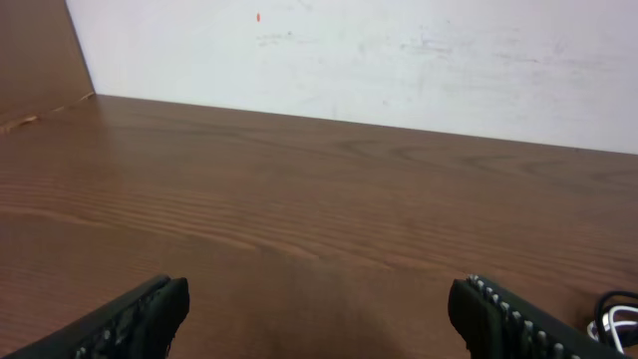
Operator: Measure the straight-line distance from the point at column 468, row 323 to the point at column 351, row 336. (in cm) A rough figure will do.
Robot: 18 centimetres
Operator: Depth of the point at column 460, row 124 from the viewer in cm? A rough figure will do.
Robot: 58 centimetres
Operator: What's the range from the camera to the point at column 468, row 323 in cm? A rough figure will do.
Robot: 9 centimetres
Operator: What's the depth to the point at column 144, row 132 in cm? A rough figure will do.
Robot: 52 centimetres
